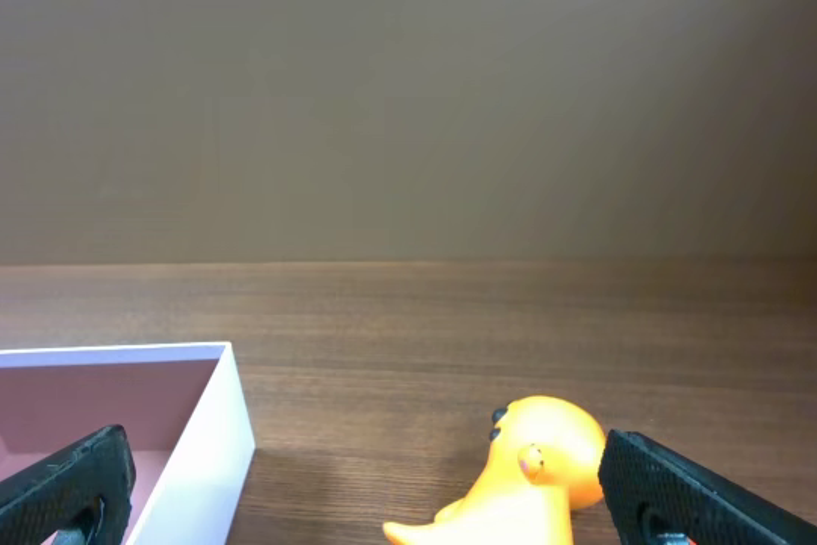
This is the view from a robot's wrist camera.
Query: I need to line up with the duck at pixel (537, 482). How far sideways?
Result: Around 76 mm right.
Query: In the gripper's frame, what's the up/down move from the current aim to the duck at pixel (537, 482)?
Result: Approximately 121 mm down.
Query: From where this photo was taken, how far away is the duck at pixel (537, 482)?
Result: I'd estimate 237 mm.
